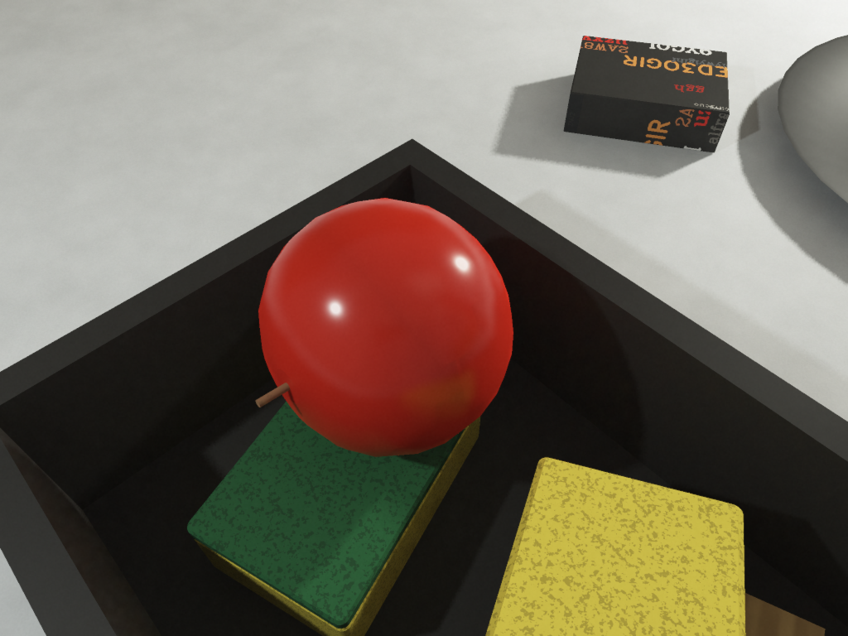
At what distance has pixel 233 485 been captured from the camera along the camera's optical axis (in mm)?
227

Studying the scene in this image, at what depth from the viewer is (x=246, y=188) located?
38.5cm

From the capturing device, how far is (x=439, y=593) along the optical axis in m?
0.238

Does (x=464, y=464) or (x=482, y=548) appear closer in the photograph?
(x=482, y=548)

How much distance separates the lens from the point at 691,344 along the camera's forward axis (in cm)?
21.7

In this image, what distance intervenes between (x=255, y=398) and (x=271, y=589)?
9.6cm

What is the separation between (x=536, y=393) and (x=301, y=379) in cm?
13.3

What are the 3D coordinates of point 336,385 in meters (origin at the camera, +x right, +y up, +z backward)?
(-0.024, -0.018, -0.182)

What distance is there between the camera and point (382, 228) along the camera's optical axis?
18.6 centimetres

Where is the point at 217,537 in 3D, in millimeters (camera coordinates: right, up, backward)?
(-67, -71, -216)

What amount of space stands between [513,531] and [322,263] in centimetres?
13.3

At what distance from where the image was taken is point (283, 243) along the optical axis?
0.252 meters

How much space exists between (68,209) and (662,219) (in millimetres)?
331

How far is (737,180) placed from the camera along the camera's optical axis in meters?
0.383

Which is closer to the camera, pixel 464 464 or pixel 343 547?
pixel 343 547

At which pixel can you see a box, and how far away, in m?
(649, 93), 0.391 m

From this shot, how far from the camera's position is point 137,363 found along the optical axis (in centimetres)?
23.5

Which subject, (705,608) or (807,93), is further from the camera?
(807,93)
